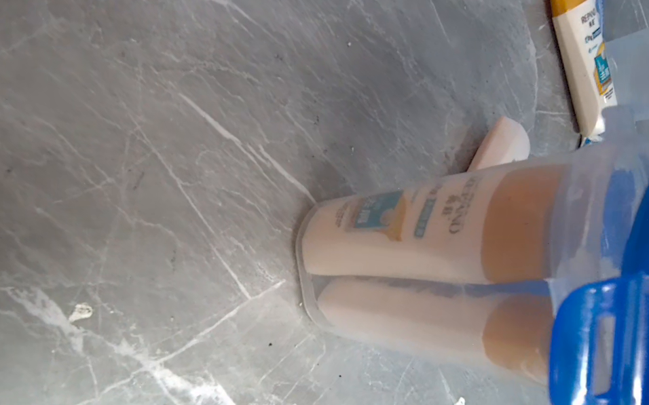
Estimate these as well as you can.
Query: What's the straight distance from the surface at <361, 328> over to the surface at <122, 374>?
Result: Roughly 4 in.
Query: What's the straight distance from the surface at <145, 203> over to the surface at <3, 343>?
Result: Roughly 3 in.
Query: What's the straight distance from the surface at <474, 290> over to the surface at <276, 230>?
Result: Roughly 4 in.
Query: The surface at <474, 290> is how far from the camera?
Result: Roughly 6 in.
Query: how far away is the surface at <224, 217> from the camera in this shot
Result: Roughly 8 in.
Query: please estimate depth for the surface at <361, 328>
Result: Roughly 8 in.
